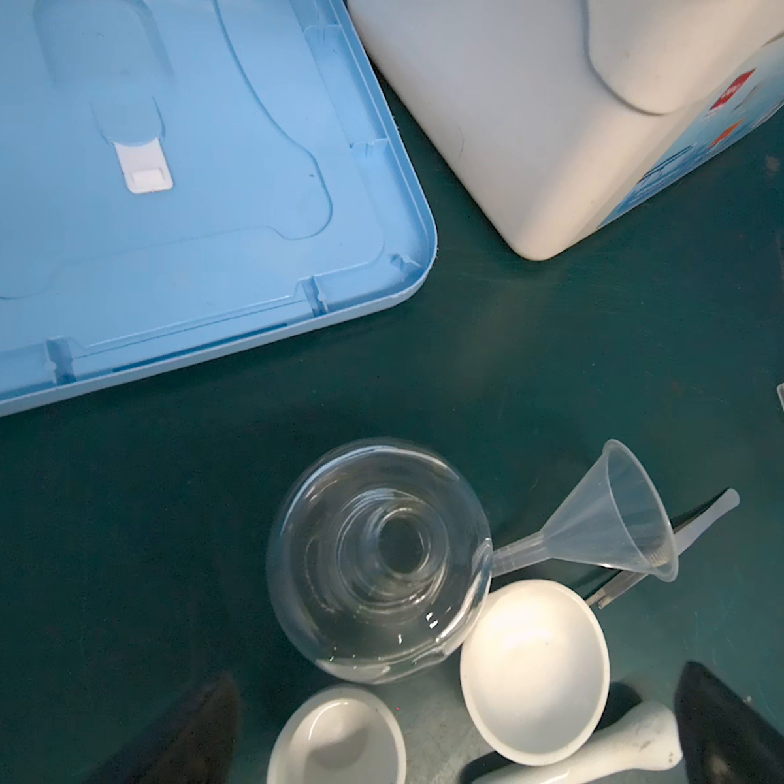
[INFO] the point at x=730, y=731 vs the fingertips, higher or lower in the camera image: lower
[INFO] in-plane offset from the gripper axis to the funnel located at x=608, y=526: 0.066 meters right, 0.030 meters down
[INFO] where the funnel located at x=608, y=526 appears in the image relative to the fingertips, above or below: above
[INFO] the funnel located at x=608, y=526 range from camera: 0.182 meters
